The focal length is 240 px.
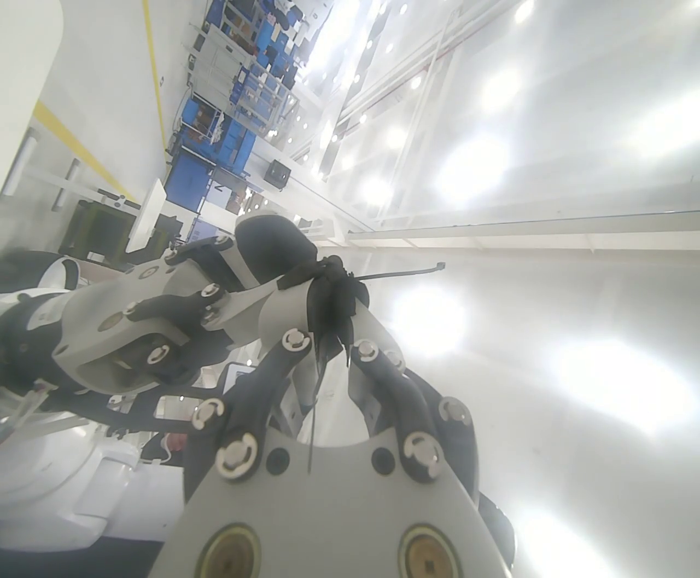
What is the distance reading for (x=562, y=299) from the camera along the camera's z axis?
2.092 metres

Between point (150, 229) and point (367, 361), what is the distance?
2791mm

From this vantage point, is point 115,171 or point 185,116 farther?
point 185,116

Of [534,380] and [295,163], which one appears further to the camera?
[295,163]

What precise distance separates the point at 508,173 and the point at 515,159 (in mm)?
167

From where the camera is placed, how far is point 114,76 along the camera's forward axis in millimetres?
2230

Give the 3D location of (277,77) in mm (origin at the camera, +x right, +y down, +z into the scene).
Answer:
(-1195, -4239, 4930)

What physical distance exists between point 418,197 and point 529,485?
3.596 metres

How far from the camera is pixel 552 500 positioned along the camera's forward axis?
1.756m

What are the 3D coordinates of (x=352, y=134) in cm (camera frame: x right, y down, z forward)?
(38.5, -369.3, 591.4)

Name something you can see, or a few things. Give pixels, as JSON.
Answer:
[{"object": "zip tie", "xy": [405, 273]}]

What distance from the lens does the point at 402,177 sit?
434.7 cm

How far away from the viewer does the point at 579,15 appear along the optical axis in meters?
2.612

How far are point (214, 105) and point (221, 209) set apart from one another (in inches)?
79.27

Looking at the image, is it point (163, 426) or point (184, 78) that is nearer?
point (163, 426)

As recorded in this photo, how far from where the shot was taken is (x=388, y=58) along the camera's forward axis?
5133 mm

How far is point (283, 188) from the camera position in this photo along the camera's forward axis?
573.4 cm

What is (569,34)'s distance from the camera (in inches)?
103.89
